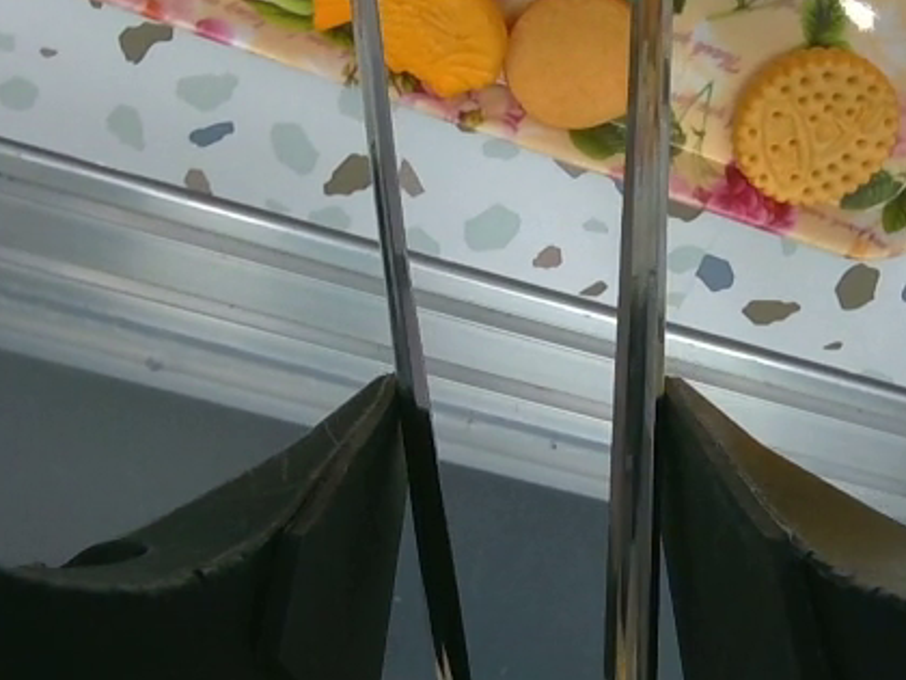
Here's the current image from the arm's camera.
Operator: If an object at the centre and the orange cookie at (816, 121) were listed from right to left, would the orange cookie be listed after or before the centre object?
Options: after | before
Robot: before
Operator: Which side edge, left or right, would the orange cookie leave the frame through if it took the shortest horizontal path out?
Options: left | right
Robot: right
